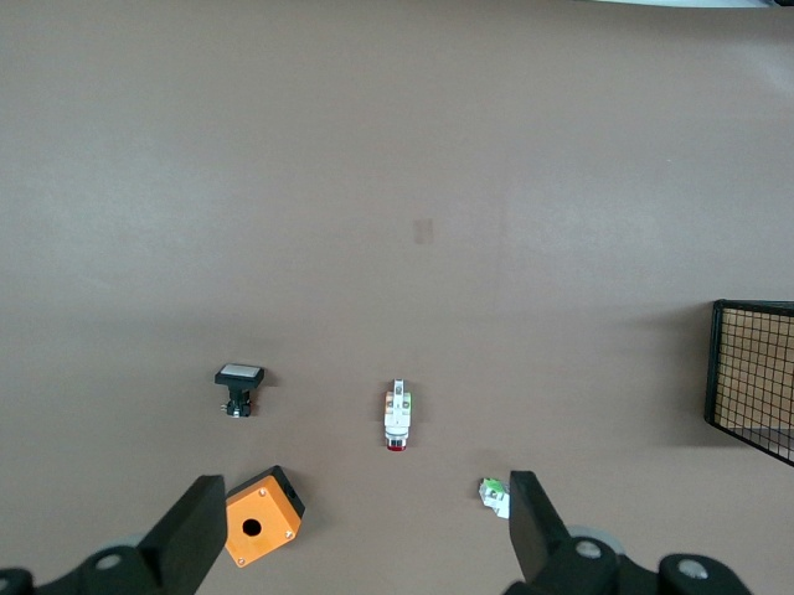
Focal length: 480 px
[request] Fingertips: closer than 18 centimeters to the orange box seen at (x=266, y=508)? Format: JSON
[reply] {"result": false}
